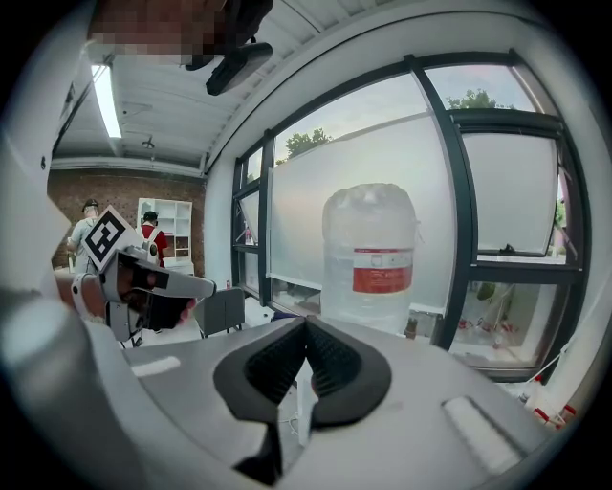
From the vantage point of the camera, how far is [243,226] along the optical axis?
207.4 cm

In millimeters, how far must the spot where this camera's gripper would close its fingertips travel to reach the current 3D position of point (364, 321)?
264

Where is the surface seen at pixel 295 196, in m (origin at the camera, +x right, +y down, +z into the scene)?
(-0.109, -0.459, 1.306)

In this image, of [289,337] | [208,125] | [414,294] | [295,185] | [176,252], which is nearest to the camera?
[289,337]

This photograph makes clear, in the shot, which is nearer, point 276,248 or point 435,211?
point 435,211

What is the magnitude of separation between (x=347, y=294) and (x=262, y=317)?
4.232 ft

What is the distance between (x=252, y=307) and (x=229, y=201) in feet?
5.260

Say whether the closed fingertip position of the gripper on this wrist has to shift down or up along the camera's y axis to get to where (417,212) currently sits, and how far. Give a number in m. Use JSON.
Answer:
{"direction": "up", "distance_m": 0.239}

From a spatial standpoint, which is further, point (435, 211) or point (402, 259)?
point (435, 211)

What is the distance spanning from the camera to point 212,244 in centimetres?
207.5

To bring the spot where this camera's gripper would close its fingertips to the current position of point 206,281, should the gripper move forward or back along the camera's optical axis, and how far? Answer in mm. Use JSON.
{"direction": "forward", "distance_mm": 58}

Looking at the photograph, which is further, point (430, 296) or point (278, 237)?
point (278, 237)

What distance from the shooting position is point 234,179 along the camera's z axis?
203.4cm

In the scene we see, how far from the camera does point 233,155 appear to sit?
1958mm

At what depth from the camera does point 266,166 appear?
58.68 inches

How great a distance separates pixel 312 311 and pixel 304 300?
0.125 m

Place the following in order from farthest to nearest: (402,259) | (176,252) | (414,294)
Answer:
(176,252) → (414,294) → (402,259)

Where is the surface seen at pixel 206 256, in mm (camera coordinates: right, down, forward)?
(-1907, 194, 2413)

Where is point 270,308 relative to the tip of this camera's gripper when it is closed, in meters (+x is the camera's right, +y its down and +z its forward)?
(-0.395, 0.639, 1.383)

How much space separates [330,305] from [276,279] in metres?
1.302

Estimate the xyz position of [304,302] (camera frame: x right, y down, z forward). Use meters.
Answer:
(-0.021, 0.557, 1.352)

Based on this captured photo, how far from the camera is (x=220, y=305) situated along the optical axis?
36.93 inches

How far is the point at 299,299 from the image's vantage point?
139.0 centimetres

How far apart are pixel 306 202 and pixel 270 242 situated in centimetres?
63.8

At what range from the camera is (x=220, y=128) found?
5.254ft

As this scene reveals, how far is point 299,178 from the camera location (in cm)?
125.5

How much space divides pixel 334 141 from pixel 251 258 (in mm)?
1755
